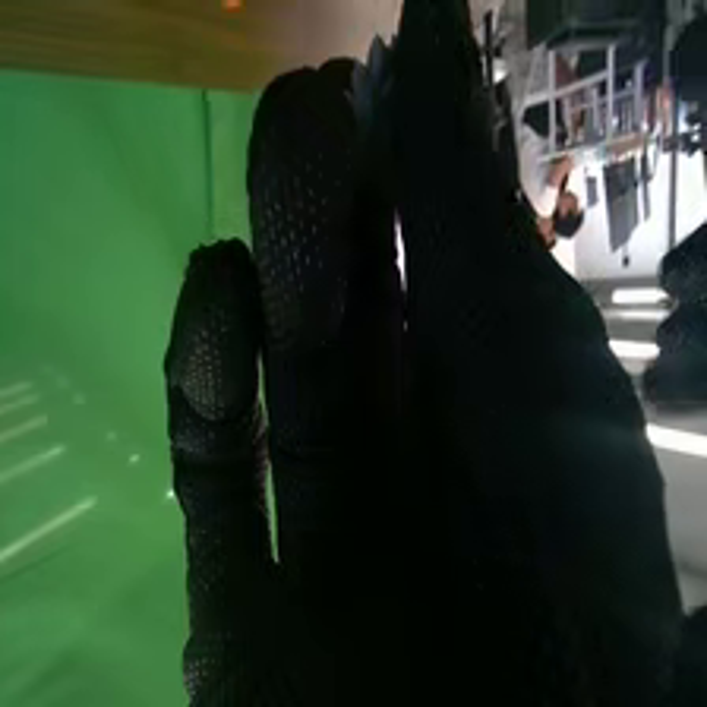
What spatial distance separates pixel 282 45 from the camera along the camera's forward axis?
1.079 ft

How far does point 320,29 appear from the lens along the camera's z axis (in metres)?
0.327

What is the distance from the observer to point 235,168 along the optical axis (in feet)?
3.551
